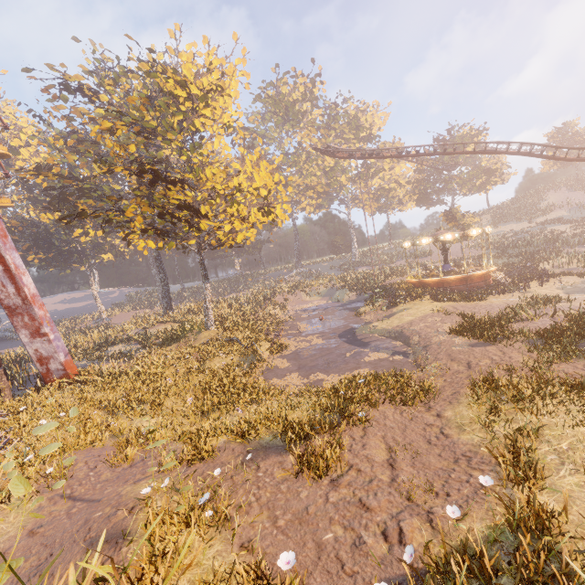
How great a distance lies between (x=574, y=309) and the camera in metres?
14.6

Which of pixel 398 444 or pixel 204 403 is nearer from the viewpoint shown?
pixel 398 444

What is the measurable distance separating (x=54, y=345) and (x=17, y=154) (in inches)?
2127

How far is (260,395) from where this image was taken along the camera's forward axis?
11781 mm

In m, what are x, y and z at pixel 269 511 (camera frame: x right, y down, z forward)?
(-0.44, 4.13, 5.52)

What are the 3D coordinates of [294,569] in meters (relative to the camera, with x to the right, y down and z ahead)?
(0.03, 3.86, 4.08)

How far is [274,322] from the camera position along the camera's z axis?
93.9 ft

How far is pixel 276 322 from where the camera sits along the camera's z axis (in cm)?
2672

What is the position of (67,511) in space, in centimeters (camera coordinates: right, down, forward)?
(-511, 497, 664)

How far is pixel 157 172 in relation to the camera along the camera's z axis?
587 inches

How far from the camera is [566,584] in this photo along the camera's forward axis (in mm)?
3123

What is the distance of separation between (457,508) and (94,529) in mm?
6703

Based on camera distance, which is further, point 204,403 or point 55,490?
point 204,403

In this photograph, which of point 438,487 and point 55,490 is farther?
point 55,490

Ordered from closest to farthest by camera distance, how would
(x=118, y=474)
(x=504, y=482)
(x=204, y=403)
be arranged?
(x=504, y=482)
(x=118, y=474)
(x=204, y=403)

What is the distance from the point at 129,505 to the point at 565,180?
88.5 meters

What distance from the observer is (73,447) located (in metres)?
9.34

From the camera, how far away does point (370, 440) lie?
23.7 ft

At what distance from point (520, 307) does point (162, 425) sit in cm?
1871

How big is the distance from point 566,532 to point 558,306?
1607 cm

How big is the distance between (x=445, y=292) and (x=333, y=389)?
1884 centimetres

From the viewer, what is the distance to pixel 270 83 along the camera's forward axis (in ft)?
178

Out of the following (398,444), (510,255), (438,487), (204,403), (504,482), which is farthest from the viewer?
(510,255)
